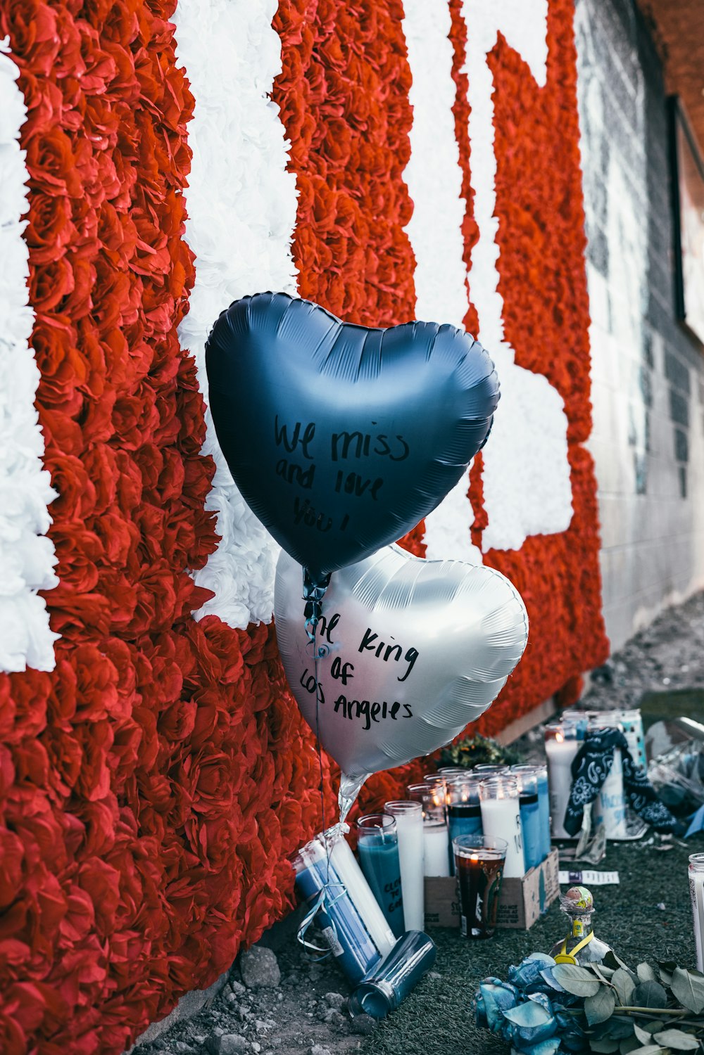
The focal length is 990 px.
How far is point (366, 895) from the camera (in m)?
1.659
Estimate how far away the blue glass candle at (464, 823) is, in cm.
192.3
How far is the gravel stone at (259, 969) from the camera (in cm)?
166.5
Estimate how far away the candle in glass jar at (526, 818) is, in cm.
204.3
